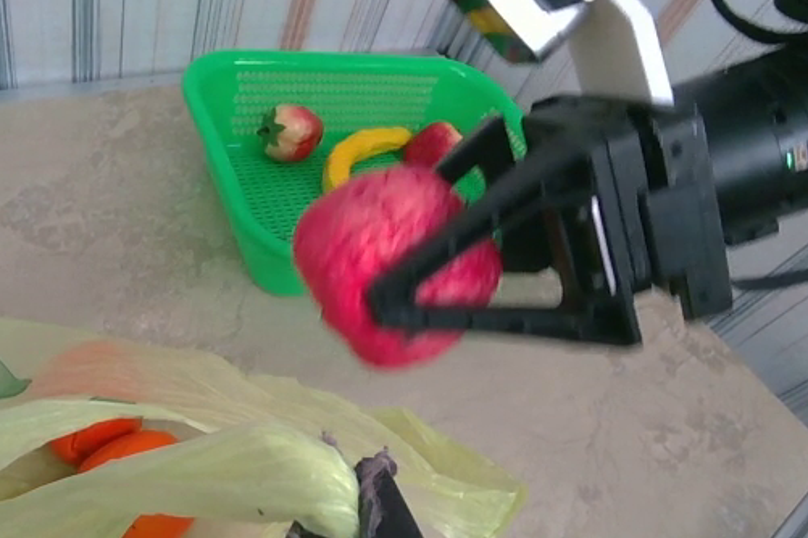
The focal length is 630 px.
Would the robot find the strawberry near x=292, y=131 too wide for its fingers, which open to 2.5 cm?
Yes
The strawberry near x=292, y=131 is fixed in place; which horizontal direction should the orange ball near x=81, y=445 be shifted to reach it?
right
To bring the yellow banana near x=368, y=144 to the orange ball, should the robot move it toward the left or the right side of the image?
left
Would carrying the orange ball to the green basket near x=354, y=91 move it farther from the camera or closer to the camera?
farther
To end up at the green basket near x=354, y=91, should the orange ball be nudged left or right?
right
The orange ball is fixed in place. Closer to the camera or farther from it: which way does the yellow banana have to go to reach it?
closer
